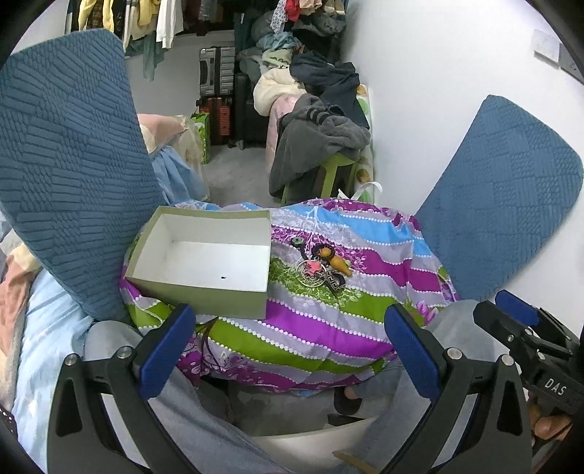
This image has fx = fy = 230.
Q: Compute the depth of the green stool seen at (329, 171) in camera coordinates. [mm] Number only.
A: 871
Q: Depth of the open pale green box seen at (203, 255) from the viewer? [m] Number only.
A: 0.469
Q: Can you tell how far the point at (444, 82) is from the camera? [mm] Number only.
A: 444
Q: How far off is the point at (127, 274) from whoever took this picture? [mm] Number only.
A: 297
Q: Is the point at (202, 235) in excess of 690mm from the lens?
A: no
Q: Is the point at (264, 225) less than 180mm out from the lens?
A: no
